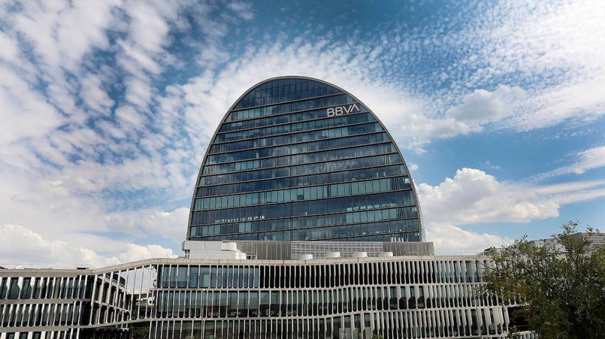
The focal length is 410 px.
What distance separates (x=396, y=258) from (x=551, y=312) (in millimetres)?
34325

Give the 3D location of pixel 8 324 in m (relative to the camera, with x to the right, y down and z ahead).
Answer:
(-48.11, 25.40, 67.56)

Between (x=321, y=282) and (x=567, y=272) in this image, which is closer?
(x=567, y=272)

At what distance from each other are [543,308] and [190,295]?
2162 inches

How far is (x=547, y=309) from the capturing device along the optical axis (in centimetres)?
4534

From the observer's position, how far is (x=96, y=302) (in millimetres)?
75688

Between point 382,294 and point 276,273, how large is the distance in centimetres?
2029

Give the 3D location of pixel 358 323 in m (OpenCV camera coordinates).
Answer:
(10.17, 28.13, 75.31)

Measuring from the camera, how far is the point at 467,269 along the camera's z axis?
256 feet

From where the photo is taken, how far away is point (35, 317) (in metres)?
69.2

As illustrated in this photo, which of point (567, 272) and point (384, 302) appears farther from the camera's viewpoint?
point (384, 302)

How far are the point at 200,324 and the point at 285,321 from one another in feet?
49.9

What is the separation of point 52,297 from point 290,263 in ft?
138

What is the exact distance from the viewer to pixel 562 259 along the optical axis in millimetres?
50688

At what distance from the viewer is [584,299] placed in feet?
146

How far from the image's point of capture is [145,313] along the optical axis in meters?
72.6

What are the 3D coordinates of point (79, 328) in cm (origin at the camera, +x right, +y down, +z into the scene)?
(-3898, 2771, 7206)

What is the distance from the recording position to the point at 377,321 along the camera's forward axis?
74688 mm

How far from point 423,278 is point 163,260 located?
4782 cm

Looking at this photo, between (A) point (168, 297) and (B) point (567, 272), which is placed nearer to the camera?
(B) point (567, 272)

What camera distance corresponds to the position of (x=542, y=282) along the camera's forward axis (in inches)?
1908
